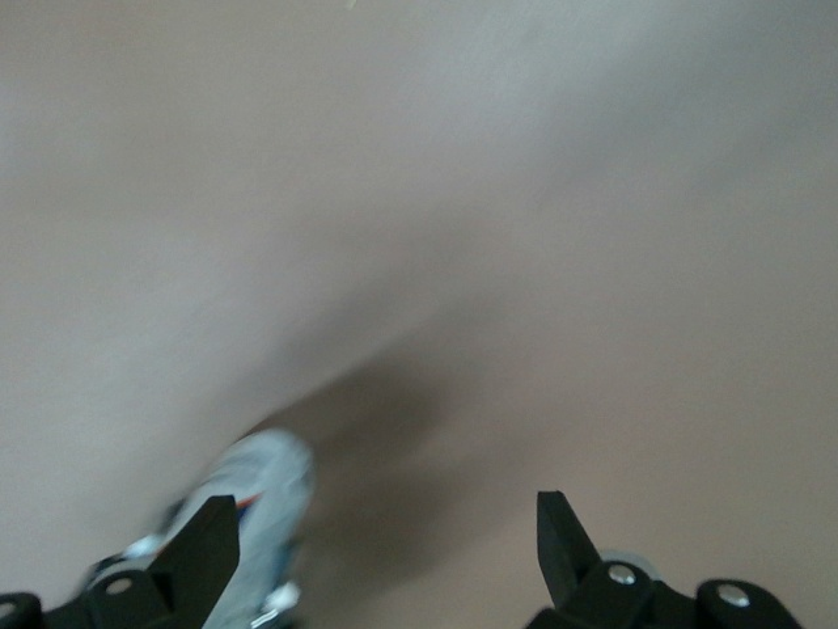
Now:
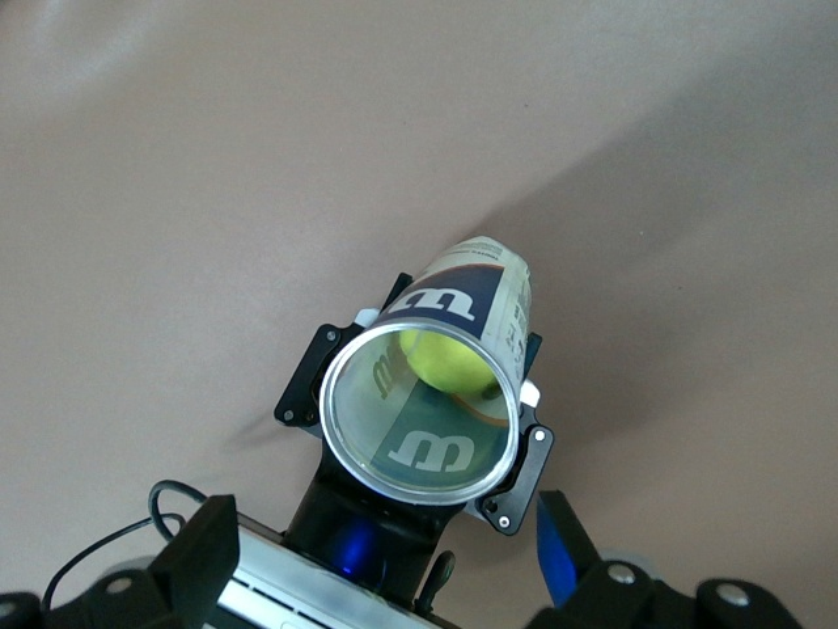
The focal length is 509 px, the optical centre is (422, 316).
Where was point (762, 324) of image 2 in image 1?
[507, 495]
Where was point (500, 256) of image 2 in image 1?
[257, 483]
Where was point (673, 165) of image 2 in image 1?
[417, 377]
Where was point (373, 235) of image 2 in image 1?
[165, 433]
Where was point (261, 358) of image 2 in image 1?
[64, 543]
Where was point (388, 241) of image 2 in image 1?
[179, 439]
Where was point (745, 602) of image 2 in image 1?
on the gripper
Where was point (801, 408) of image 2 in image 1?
hidden
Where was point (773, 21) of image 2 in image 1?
[476, 274]
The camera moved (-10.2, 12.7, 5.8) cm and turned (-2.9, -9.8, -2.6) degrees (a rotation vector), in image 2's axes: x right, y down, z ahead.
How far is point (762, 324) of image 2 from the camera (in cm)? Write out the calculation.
Match in image 1: (507, 495)
Lens distortion: small
Without the rotation = (507, 495) rotated by (2.9, 9.8, 2.6) degrees = (590, 479)
Shift in x = 590 - 762 = -172 px
Pixels from centre = 590 - 422 = 168 px
Depth = (focal length * move right - pixels from centre * move ahead) / shift = (509 * (-10.2) - 168 * 5.8) / (-172) = (-5191.8 - 974.4) / (-172) = -6166.2 / (-172) = 35.9 cm
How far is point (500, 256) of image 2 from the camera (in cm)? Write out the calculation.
Match in image 1: (257, 483)
Lens distortion: small
Without the rotation = (257, 483) rotated by (2.9, 9.8, 2.6) degrees = (344, 444)
Shift in y = 444 - 256 = 188 px
Pixels from centre = 444 - 316 = 128 px
Depth = (focal length * move down - pixels from centre * move ahead) / shift = (509 * 12.7 - 128 * 5.8) / 188 = (6464.3 - 742.4) / 188 = 5721.9 / 188 = 30.4 cm
